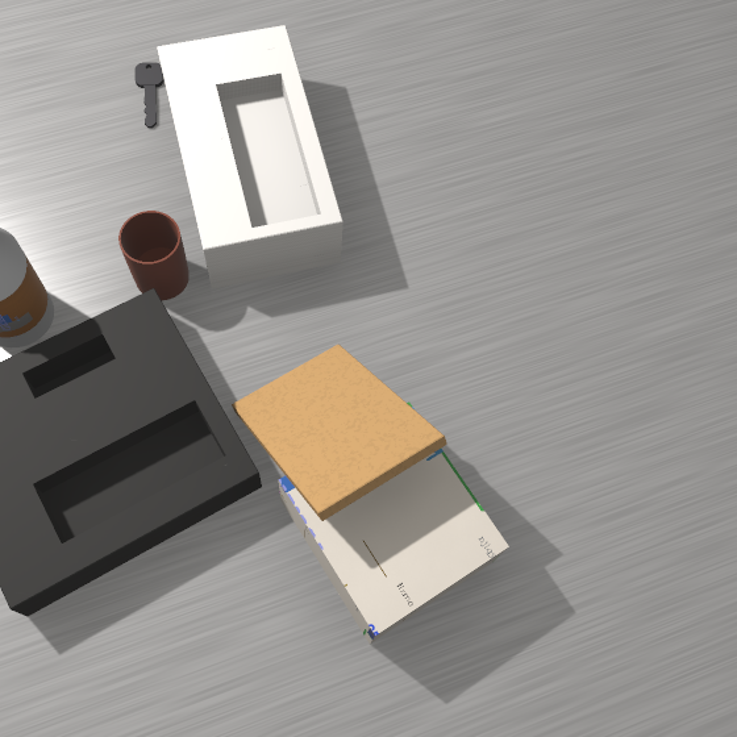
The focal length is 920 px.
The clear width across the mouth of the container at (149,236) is 31 millimetres.
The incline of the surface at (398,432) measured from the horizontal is 38°.
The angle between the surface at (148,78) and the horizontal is 1°.
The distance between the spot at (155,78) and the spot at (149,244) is 130 millimetres.
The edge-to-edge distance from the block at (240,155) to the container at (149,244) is 10 millimetres.
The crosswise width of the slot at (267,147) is 40 millimetres.
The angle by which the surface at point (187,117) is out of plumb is 90°.
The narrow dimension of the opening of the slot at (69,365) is 17 millimetres.
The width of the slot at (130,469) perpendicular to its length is 36 millimetres.
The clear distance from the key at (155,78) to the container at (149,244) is 91 millimetres.
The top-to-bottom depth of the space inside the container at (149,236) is 39 millimetres.
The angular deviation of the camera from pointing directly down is 22°.
